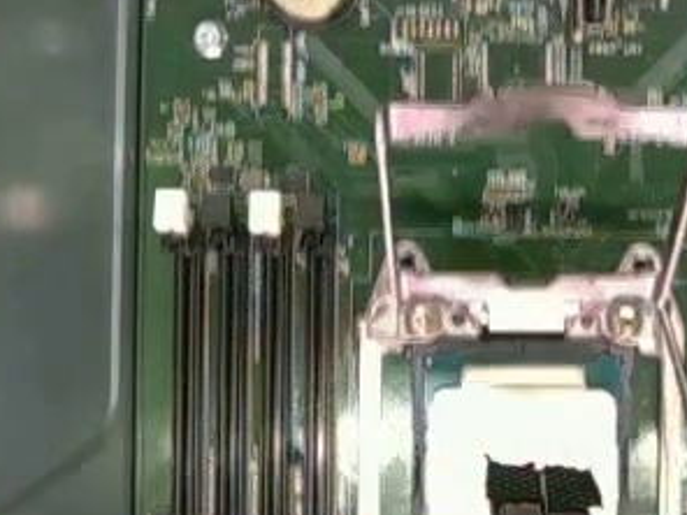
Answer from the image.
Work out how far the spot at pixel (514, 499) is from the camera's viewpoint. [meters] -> 0.151 m
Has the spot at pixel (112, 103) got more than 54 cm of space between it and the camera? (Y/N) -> N
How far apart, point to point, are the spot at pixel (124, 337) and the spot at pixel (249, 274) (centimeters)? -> 3.2 cm
